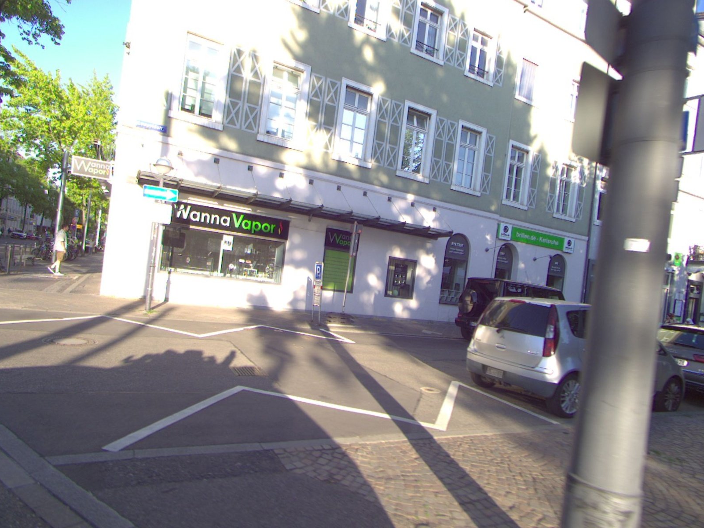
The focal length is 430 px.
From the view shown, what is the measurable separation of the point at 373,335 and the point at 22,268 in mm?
15642

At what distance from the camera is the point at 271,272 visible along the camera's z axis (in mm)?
16871

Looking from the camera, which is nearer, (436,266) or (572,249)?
(436,266)

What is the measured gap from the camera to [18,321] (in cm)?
752

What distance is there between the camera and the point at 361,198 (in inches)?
608

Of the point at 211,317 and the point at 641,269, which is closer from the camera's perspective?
the point at 641,269

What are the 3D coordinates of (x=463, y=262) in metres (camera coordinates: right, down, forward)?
(4.62, -0.04, 18.38)

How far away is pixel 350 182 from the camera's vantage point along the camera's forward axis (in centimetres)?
1516

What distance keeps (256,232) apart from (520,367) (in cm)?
960

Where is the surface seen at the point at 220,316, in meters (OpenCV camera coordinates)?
(-3.53, 1.34, 11.43)

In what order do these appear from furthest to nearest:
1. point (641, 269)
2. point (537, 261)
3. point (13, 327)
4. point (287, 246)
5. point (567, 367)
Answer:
1. point (537, 261)
2. point (287, 246)
3. point (13, 327)
4. point (567, 367)
5. point (641, 269)

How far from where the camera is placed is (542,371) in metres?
5.87

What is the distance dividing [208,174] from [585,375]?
11.0 metres

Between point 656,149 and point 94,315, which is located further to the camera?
point 94,315

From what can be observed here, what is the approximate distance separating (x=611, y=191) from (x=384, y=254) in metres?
13.9

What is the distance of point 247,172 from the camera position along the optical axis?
44.3 feet

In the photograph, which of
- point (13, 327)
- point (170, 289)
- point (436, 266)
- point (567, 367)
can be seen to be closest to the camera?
point (567, 367)

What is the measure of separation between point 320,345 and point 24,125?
31795 mm

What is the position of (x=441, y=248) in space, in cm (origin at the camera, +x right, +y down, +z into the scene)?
(349, -58, 1723)

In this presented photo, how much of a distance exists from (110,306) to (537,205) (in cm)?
1749

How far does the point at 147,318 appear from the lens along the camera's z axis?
975 cm

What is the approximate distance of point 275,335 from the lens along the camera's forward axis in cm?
964

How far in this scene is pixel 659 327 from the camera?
202 centimetres
